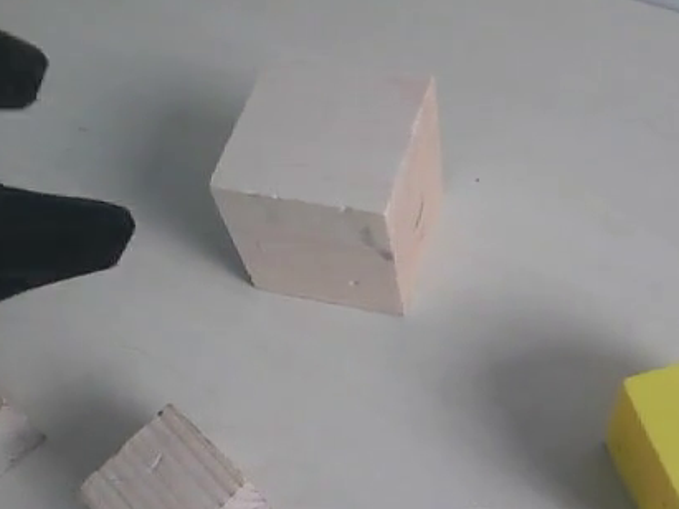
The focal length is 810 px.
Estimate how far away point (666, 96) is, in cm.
45.3
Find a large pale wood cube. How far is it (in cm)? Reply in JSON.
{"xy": [327, 180], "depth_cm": 34.0}
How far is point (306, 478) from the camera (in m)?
0.366
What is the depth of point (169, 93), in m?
0.495
